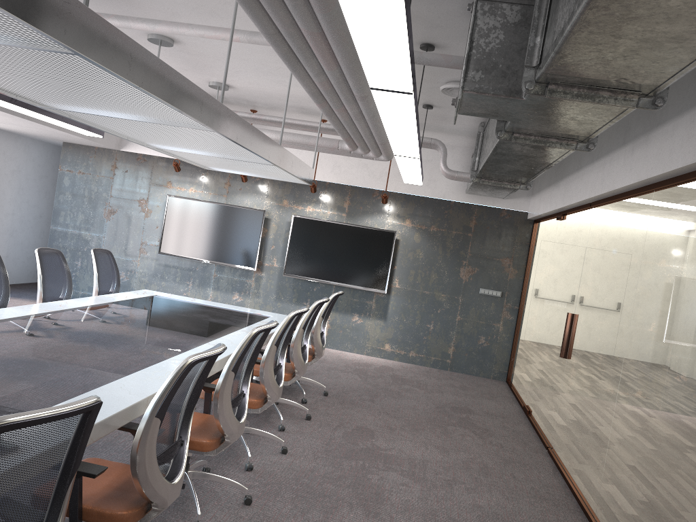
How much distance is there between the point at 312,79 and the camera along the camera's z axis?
4443 millimetres

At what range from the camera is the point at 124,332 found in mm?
4580

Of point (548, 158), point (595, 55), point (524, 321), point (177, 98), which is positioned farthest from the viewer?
point (524, 321)

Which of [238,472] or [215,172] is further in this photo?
[215,172]

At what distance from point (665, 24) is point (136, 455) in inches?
103

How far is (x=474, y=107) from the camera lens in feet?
12.6

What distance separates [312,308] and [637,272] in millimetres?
2584

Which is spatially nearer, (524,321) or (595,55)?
(595,55)

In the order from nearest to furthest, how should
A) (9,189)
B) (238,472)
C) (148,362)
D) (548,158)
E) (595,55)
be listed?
(595,55) → (148,362) → (238,472) → (548,158) → (9,189)

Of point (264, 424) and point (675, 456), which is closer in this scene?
point (675, 456)

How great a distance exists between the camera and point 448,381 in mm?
8331

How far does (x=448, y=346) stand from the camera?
29.8 feet

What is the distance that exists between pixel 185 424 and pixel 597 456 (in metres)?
3.14

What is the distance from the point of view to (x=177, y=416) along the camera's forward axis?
2855 mm

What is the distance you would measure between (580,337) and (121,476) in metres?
4.13

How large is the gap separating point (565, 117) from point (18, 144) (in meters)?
9.42

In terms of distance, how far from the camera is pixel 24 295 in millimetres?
9629

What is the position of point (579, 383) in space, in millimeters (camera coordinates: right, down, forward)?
(2011, 1060, 5239)

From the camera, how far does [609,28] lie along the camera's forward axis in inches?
90.6

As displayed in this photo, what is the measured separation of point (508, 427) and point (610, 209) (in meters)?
2.63

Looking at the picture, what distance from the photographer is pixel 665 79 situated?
277 centimetres

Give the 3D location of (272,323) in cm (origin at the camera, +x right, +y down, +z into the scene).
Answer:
(-44, 37, 354)

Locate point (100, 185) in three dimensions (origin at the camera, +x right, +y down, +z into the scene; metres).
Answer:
(-4.01, -1.22, 9.79)
